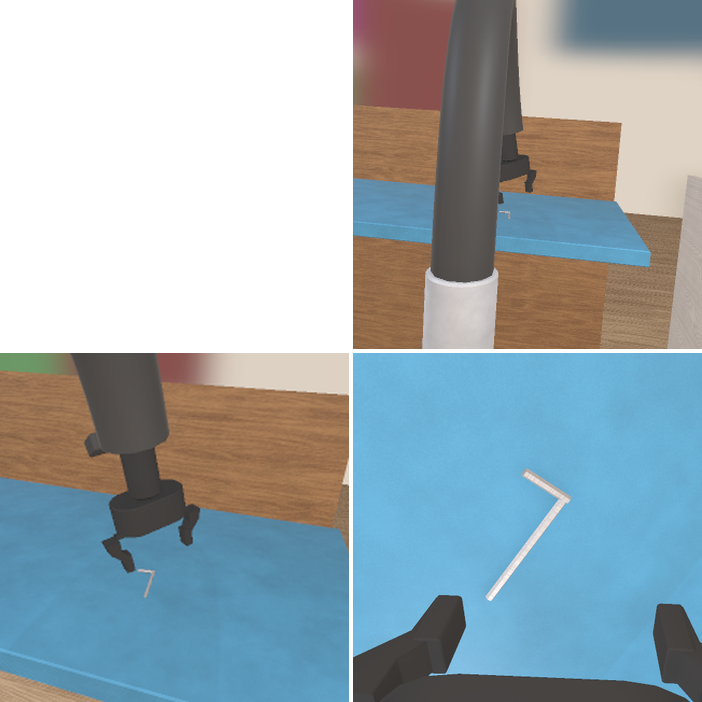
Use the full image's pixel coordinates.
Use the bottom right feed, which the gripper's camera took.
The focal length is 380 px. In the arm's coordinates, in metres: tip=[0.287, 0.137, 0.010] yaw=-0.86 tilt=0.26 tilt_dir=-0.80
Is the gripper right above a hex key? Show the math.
Hex key: pixel (537, 532)
Where the gripper would land: (543, 557)
Offset right in the picture ~ -0.003 m
Offset up in the picture ~ 0.017 m
Picture right, in the arm's axes = (cos(yaw), sin(yaw)) = (cos(-0.86), sin(-0.86)) = (0.652, -0.758)
Picture up, in the arm's axes = (-sin(yaw), cos(yaw)) = (0.758, 0.652)
Move = offset right * picture right + offset up * picture up = -0.003 * (0.652, -0.758) + 0.017 * (0.758, 0.652) = (0.011, 0.013) m
Target = tip + move = (0.287, 0.137) + (0.011, 0.013) = (0.298, 0.150) m
Length of the move = sqrt(0.011**2 + 0.013**2) = 0.017 m
Lined up (within 0.02 m)? 0.017 < 0.02, so yes
